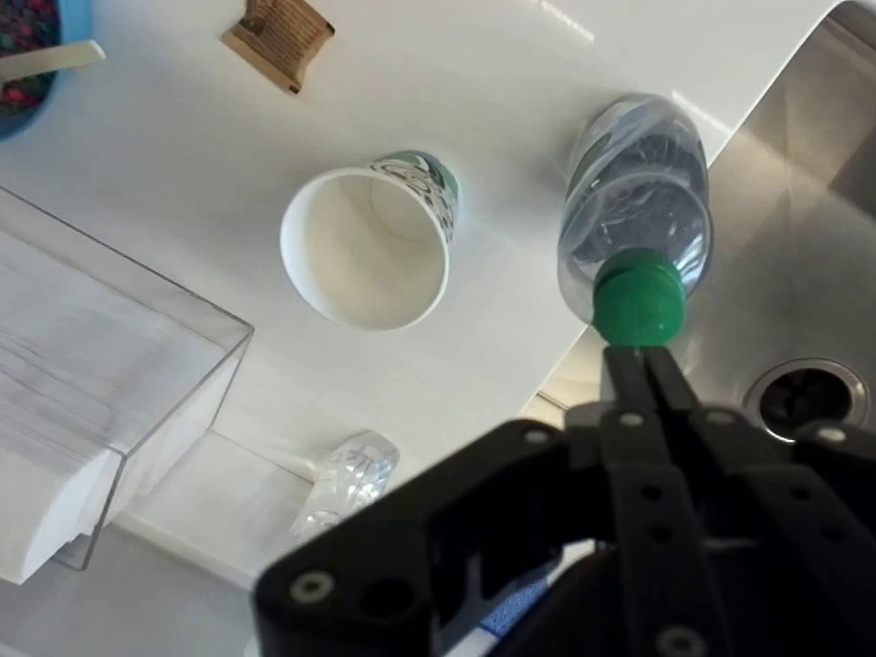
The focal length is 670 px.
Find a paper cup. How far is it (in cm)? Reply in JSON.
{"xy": [366, 234], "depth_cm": 42.4}
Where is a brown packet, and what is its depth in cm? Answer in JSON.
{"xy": [281, 33], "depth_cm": 39.9}
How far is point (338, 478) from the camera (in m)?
0.52
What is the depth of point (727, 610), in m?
0.08
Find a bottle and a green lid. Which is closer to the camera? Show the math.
Bottle: pixel (358, 466), depth ≈ 52.6 cm
Green lid: pixel (638, 299), depth ≈ 21.8 cm
Compare the depths: 21.8 < 52.6
Closer: green lid
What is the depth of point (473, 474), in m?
0.11
